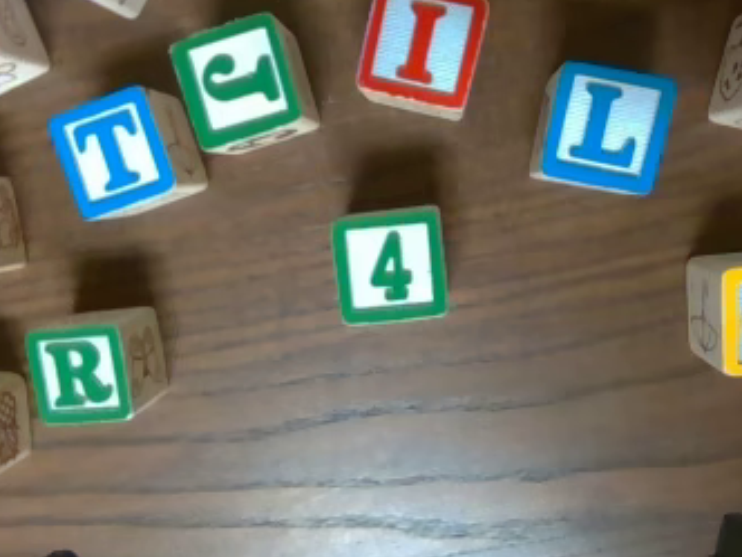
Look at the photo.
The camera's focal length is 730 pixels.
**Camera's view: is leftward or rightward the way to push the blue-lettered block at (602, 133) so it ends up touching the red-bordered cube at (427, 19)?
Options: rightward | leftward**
leftward

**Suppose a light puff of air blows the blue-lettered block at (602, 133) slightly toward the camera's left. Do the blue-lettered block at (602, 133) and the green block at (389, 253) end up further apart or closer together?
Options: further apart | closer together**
closer together

